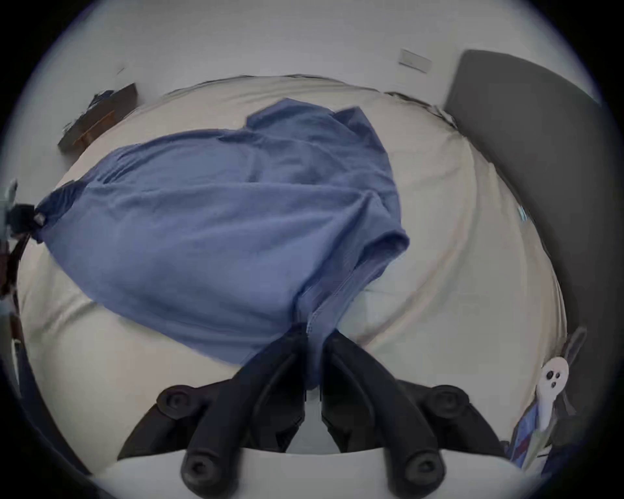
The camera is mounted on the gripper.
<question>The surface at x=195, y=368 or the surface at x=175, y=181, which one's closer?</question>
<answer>The surface at x=195, y=368</answer>
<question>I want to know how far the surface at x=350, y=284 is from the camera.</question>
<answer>12.4 cm</answer>
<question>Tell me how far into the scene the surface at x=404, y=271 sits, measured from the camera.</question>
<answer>14.5 cm</answer>
